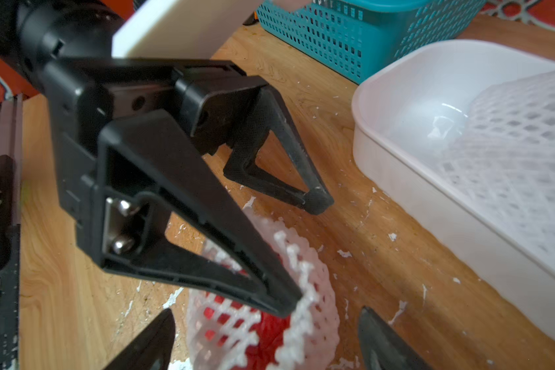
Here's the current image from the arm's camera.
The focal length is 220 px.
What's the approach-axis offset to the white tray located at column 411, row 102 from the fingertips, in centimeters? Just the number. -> 21
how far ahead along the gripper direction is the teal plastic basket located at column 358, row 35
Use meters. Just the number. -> 0.24
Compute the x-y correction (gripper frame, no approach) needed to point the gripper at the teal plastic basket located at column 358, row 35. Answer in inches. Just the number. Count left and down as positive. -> [-4, -5]
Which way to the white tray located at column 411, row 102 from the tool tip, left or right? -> right
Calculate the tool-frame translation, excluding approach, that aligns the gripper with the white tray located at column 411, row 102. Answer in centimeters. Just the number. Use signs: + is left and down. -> [-17, -6]
